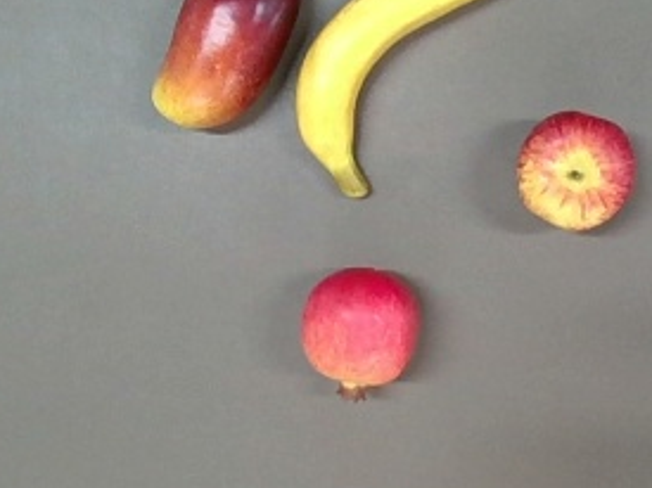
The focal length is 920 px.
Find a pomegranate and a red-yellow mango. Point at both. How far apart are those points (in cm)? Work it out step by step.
Pomegranate: pixel (359, 330), depth ~ 58.0 cm
Red-yellow mango: pixel (228, 41), depth ~ 56.3 cm
Difference in the image plane ~ 19.4 cm
Depth difference = 58.0 - 56.3 = 1.7 cm
Total distance = sqrt(difference in the image plane**2 + depth difference**2) = sqrt(19.4**2 + 1.7**2) = 19.5 cm
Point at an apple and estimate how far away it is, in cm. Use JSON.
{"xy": [577, 174], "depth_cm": 55.9}
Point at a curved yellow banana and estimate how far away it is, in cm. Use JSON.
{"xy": [380, 41], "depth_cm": 58.0}
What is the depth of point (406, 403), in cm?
65.3
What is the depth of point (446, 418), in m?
0.65
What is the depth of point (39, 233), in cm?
64.3
